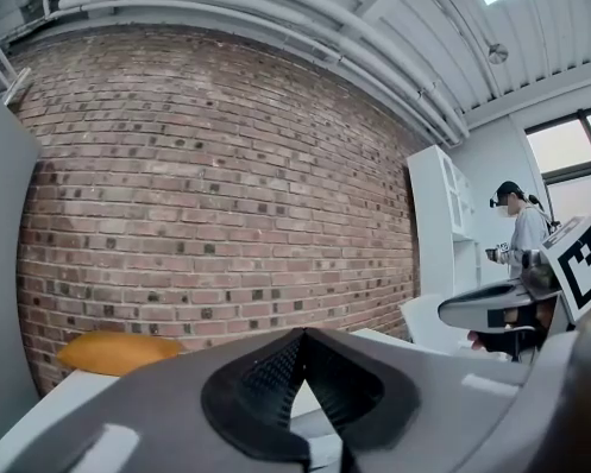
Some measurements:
Q: Tell me the distance from the viewpoint to the spot at <234, 314>. Use inches. A rough figure will do. Number only.
A: 25
Q: Say how far the spot at <168, 222> is from the spot at <412, 243>. Use inches. A rough figure will do. Number only.
A: 60
Q: Between the spot at <168, 222> and the spot at <349, 146>, what's closest to the camera?
A: spot at <168, 222>
Q: Which is the far one, the spot at <412, 243> or the spot at <432, 139>?
A: spot at <432, 139>
Q: I need to know if the spot at <375, 292> is closer than 60 inches to the camera.
A: yes
Q: Depth to the spot at <382, 246>, please. Use inches. A rough figure will do. Number only.
A: 42
